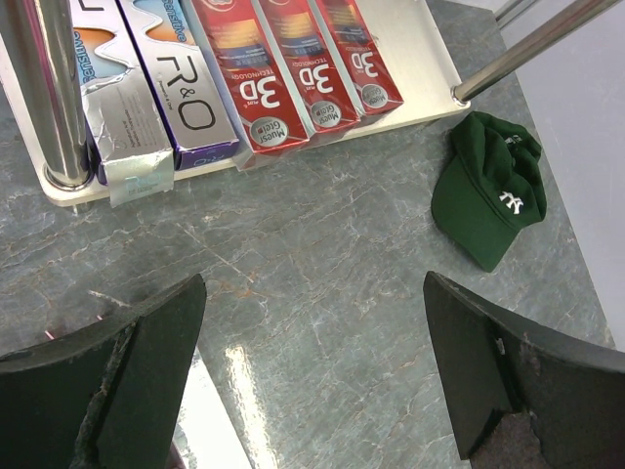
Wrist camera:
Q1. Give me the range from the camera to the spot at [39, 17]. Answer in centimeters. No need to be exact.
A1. 14 centimeters

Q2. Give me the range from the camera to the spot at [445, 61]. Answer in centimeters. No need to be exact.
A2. 52 centimeters

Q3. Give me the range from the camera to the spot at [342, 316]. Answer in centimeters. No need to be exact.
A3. 42 centimeters

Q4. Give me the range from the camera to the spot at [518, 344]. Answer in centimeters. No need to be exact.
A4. 8 centimeters

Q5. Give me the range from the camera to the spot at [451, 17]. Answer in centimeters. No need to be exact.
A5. 67 centimeters

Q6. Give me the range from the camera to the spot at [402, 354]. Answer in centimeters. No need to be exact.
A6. 45 centimeters

